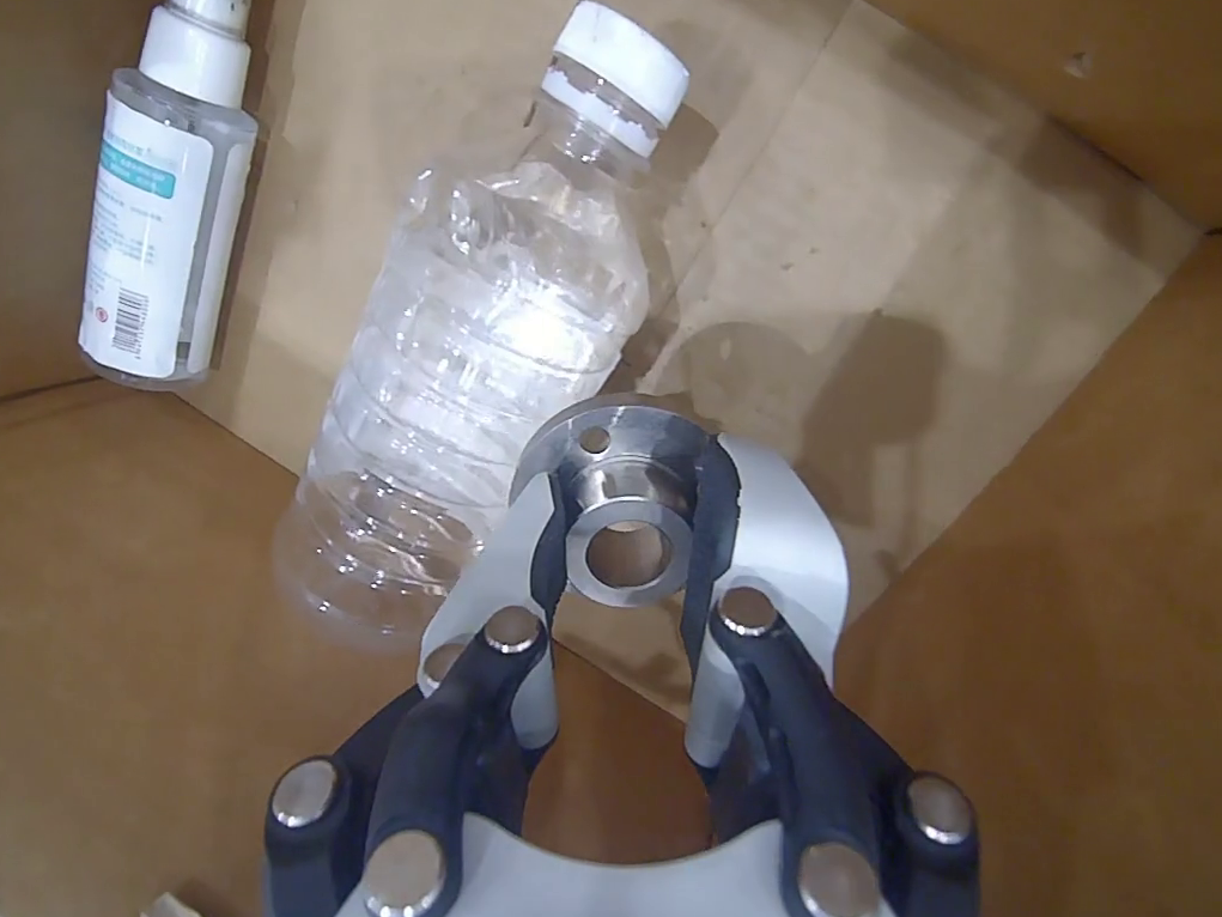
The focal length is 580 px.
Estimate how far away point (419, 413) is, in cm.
15.3
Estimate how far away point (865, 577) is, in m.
0.192
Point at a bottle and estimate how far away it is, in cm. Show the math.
Pixel: (476, 356)
Endpoints: (308, 609), (659, 40)
Size in pixels = √((659 - 308)² + (609 - 40)²) = 669 px
Real size ≈ 18.1 cm
Depth = focal length × real size / size in pixels = 580 × 18.1 / 669 = 15.7 cm
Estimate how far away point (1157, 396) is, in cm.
12.6
